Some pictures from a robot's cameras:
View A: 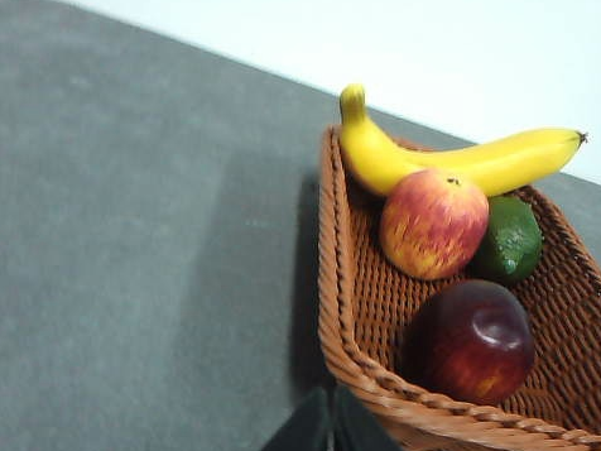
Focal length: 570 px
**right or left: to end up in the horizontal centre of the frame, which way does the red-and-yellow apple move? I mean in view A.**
left

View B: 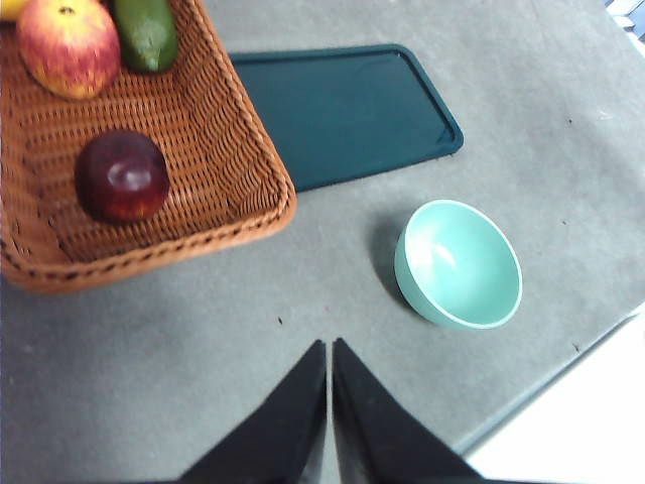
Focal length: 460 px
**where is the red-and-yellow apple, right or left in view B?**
left

